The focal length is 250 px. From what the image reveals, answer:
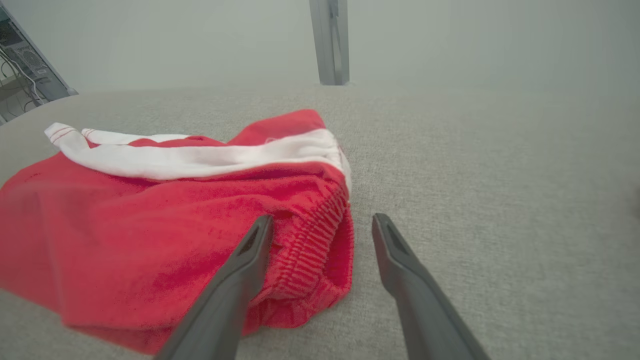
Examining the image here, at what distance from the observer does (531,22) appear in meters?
0.395

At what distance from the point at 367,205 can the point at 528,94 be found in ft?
0.700

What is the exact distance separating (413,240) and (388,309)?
4.1 cm

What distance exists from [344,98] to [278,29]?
38.5cm

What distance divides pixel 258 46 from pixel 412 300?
643mm

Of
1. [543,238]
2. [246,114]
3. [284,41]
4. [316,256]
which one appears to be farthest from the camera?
[284,41]

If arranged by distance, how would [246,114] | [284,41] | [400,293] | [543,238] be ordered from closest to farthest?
[400,293], [543,238], [246,114], [284,41]

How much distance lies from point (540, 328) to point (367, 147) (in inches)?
5.83

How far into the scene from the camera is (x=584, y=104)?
0.211 m

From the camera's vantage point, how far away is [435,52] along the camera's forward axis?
1.560ft

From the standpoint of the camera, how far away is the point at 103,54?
706 mm

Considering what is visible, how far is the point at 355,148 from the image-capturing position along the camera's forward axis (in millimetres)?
198

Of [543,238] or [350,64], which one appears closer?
[543,238]

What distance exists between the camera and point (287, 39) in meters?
0.536

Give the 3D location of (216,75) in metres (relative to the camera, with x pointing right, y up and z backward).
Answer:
(-0.277, 0.323, -0.651)

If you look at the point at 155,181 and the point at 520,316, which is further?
the point at 155,181

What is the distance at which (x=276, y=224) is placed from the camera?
0.101 m

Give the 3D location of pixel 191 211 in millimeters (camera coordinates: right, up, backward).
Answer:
(-57, -6, -108)

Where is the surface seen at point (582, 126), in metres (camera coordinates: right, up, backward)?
(0.210, 0.056, -0.188)

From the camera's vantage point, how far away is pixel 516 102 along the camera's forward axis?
0.223 meters

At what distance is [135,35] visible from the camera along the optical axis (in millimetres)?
633

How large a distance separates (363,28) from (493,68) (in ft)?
0.863
